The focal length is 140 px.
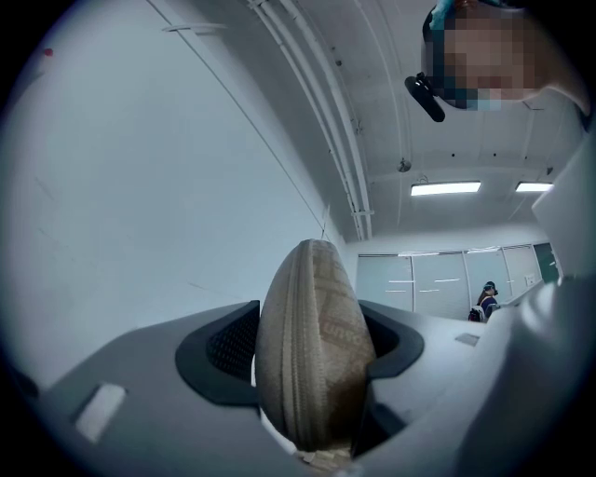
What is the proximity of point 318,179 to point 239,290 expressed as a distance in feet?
5.503

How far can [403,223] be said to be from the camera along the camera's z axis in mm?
2454

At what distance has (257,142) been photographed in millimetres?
852

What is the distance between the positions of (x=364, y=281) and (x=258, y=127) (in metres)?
2.671

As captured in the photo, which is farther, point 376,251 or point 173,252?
point 376,251

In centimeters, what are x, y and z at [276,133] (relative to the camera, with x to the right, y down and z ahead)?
(-19.6, -91.6, 108.4)

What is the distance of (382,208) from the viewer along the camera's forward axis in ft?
9.177

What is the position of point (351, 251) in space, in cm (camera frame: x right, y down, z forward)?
(107.9, 30.0, 272.6)

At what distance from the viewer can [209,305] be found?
57.4 centimetres

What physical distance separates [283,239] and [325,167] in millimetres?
1602

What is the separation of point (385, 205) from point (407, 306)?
201.6cm

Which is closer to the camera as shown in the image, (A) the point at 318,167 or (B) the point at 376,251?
(A) the point at 318,167

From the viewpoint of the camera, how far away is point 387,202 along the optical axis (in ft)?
8.614

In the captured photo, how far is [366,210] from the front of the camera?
2.005m

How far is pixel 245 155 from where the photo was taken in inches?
30.41

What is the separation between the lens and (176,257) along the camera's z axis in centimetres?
46.7

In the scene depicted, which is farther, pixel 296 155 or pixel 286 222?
pixel 296 155
